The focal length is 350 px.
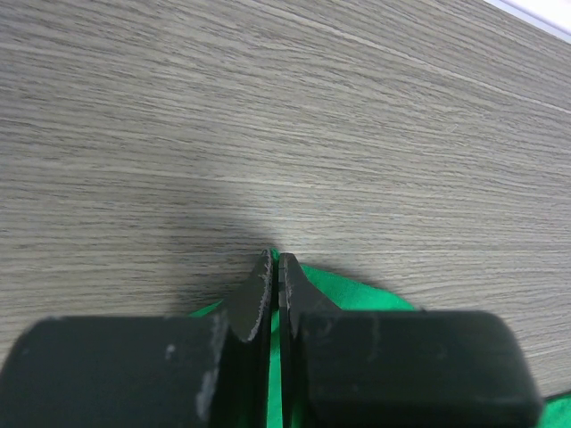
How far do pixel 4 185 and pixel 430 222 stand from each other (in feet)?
0.611

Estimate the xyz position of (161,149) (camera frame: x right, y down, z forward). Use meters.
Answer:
(-0.047, -0.025, 0.130)

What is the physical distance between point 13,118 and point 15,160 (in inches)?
0.54

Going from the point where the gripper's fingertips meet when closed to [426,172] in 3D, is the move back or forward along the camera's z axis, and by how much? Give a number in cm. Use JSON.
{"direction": "forward", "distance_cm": 3.4}

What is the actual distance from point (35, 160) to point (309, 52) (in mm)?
112

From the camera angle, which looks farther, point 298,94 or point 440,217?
point 440,217

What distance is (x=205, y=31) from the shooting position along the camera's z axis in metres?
0.132

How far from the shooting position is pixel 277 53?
0.144 metres

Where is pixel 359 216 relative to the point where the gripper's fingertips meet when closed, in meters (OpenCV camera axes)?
(0.038, -0.018, 0.020)

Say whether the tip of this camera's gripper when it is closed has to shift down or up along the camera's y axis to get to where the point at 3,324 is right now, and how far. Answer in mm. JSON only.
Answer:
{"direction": "down", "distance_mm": 18}

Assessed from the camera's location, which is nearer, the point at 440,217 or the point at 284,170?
the point at 284,170

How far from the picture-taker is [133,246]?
0.130 metres

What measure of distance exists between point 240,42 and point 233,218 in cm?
7.0

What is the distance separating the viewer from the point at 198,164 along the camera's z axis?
0.136 metres

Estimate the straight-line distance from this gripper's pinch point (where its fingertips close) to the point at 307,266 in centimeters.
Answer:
1.7

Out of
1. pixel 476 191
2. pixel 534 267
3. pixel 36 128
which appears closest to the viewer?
pixel 36 128

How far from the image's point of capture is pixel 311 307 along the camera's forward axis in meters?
0.088

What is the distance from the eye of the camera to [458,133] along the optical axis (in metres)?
0.190

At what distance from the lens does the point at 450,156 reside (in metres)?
0.189

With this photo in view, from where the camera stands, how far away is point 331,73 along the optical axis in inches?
6.10

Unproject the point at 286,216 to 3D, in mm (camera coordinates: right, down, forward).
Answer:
(0, 0, 154)

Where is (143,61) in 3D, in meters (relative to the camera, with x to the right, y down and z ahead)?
(-0.051, -0.055, 0.125)

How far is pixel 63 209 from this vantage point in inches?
4.72

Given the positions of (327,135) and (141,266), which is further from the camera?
(327,135)

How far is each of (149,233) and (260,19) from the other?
9.5 centimetres

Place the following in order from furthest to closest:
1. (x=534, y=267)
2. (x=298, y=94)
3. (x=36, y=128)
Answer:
(x=534, y=267)
(x=298, y=94)
(x=36, y=128)

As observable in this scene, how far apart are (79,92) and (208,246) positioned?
0.071 m
